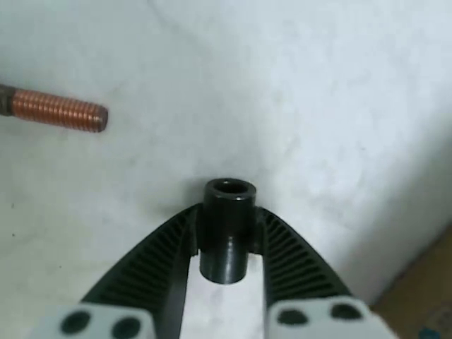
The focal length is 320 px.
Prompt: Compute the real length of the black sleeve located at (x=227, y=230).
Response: 42 millimeters.

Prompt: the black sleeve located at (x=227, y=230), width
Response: 21 millimeters.

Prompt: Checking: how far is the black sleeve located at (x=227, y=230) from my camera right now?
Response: 118 millimeters.

